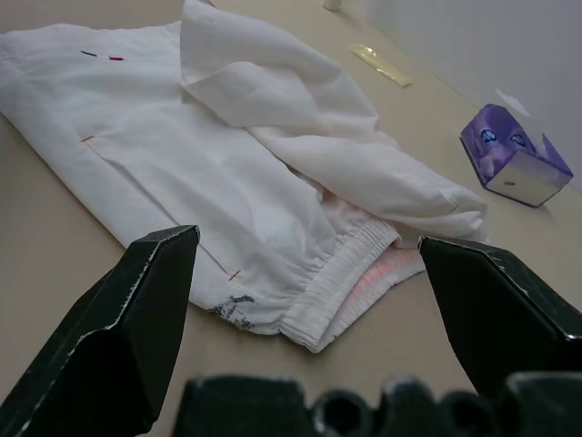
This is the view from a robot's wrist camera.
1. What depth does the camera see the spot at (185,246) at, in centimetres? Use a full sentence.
In this image, the depth of the spot at (185,246) is roughly 8.7 centimetres.
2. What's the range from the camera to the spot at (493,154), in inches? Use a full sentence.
The spot at (493,154) has a depth from the camera of 17.8 inches.
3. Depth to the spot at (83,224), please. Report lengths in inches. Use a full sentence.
In this image, the depth of the spot at (83,224) is roughly 8.2 inches.
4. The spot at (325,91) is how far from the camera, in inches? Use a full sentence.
Looking through the camera, the spot at (325,91) is about 13.5 inches away.
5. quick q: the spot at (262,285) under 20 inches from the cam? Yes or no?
Yes.
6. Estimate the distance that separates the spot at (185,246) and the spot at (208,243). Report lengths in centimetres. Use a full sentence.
From the spot at (185,246) to the spot at (208,243) it is 13.7 centimetres.
